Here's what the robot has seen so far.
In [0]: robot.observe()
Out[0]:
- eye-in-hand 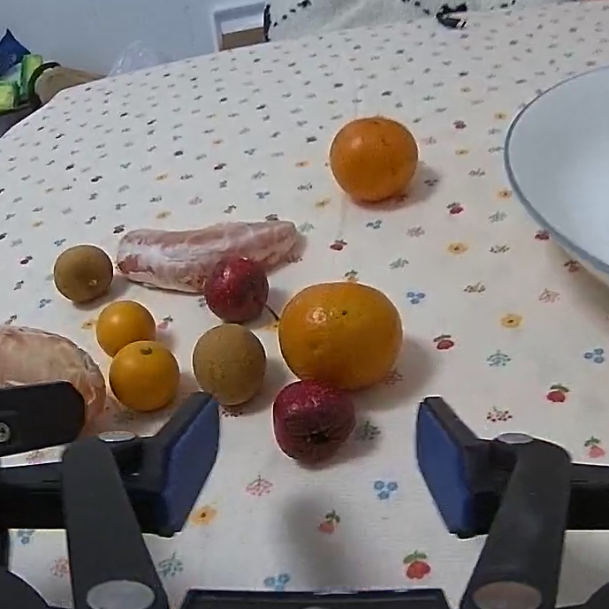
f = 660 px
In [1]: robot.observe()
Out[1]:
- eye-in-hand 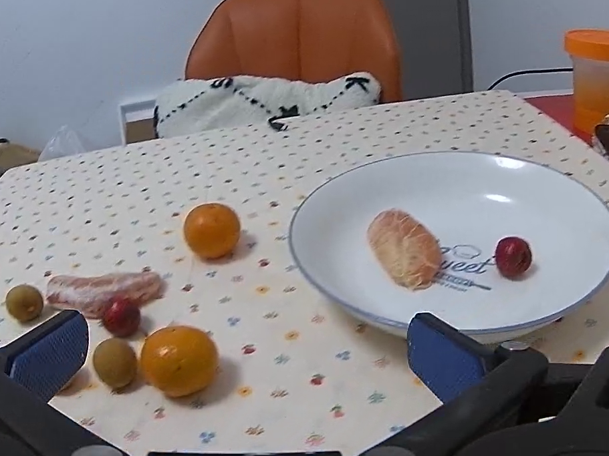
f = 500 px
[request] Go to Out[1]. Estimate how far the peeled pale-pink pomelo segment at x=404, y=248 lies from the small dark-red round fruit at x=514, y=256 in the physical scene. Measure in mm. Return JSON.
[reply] {"answer_mm": 69}
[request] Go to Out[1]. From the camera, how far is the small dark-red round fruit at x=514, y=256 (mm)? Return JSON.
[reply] {"answer_mm": 260}
